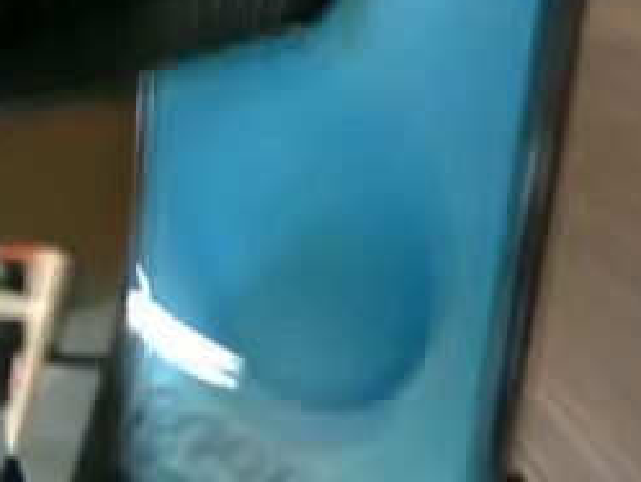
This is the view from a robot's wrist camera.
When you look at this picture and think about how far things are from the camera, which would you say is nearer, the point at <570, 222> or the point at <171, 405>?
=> the point at <171, 405>
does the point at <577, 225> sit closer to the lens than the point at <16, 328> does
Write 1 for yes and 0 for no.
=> 1
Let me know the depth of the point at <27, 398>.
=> about 2.351 m
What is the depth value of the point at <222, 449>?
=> about 0.135 m
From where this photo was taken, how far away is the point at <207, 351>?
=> about 0.133 m
